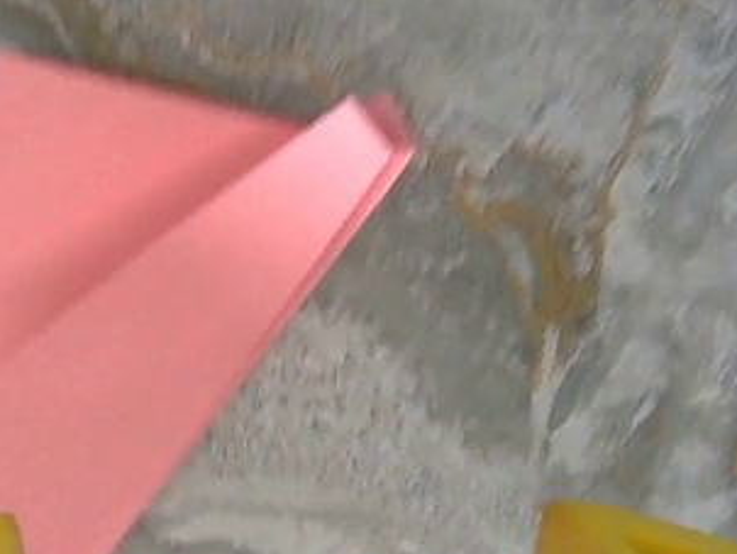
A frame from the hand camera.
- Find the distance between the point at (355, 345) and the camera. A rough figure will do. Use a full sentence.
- The distance from the camera to the point at (355, 345) comes out to 17 centimetres.
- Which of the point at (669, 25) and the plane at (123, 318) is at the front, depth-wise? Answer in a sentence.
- Checking the point at (669, 25) against the plane at (123, 318), the one with less depth is the point at (669, 25).
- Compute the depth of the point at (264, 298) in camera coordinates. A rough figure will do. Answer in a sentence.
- From the viewpoint of this photo, the point at (264, 298) is 17 centimetres away.
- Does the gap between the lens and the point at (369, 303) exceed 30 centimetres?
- No
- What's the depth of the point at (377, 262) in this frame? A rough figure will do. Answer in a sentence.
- Relative to the camera, the point at (377, 262) sits at a depth of 17 centimetres.
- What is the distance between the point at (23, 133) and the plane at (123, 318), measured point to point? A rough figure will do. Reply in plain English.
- Straight-line distance, the point at (23, 133) to the plane at (123, 318): 5 centimetres.
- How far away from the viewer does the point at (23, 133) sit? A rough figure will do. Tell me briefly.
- The depth of the point at (23, 133) is 19 centimetres.
